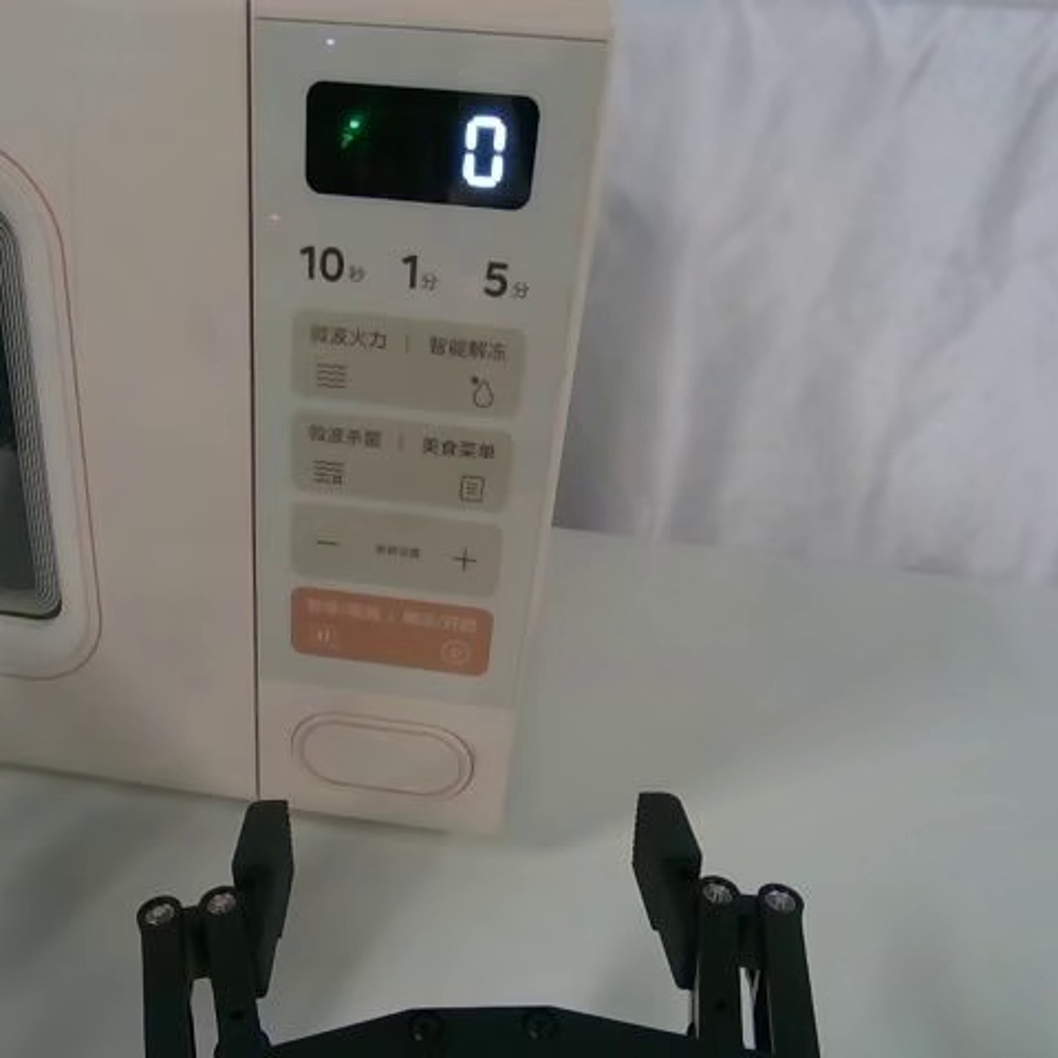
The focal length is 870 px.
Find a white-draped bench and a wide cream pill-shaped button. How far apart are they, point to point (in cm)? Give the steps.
White-draped bench: at (865, 706), depth ~ 39.2 cm
Wide cream pill-shaped button: at (382, 757), depth ~ 27.3 cm
Difference in the image plane ~ 21.4 cm
Depth difference = 39.2 - 27.3 = 11.9 cm
Total distance = sqrt(difference in the image plane**2 + depth difference**2) = sqrt(21.4**2 + 11.9**2) = 24.5 cm
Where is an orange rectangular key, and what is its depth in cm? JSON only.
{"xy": [395, 631], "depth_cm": 25.1}
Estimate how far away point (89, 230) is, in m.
0.214
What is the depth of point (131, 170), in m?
0.206
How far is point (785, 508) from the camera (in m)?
0.589
